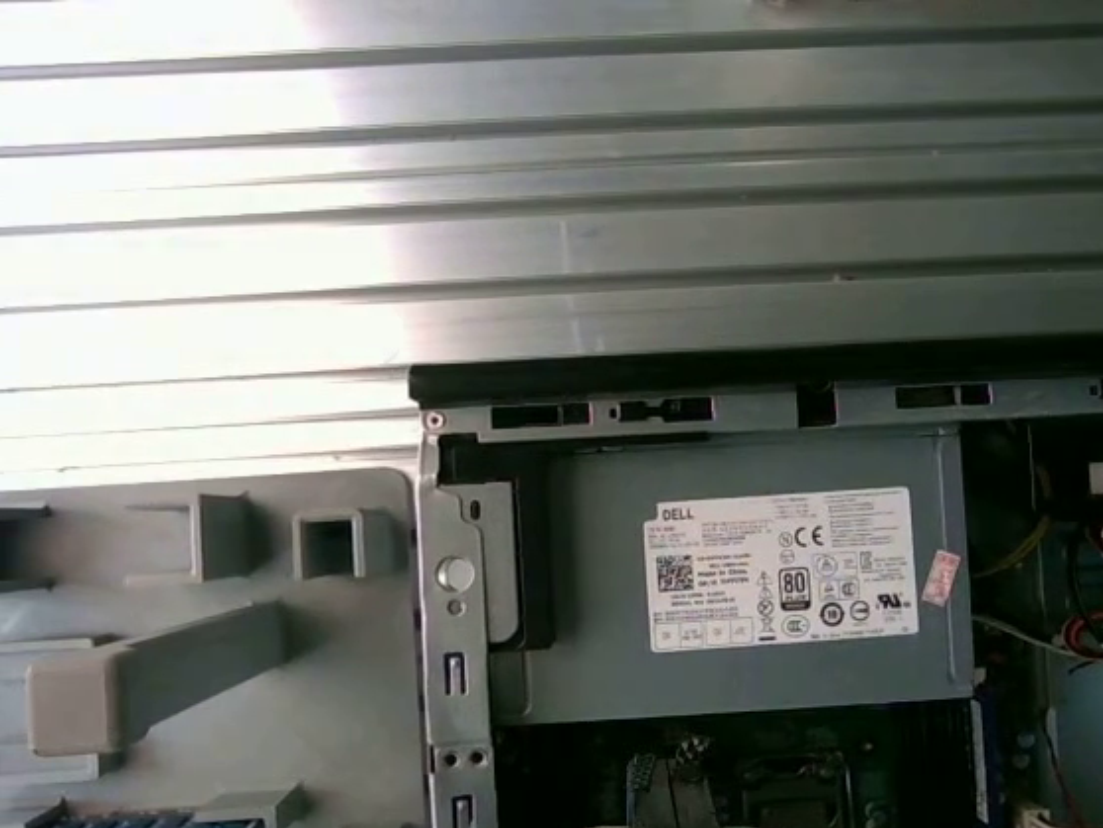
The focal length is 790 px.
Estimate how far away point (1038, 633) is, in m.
0.363
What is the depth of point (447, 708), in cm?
20.8
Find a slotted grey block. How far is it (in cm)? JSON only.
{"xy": [95, 700], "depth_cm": 23.1}
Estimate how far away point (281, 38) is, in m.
0.384
